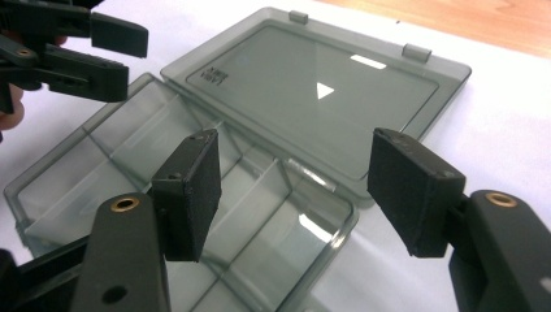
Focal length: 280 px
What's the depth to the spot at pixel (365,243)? Approximately 16.2 centimetres.
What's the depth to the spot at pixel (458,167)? Approximately 17.1 centimetres.
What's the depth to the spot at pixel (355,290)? Approximately 15.1 centimetres.
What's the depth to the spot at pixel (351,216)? Approximately 13.1 centimetres.
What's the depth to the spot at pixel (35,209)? Approximately 19.8 centimetres.
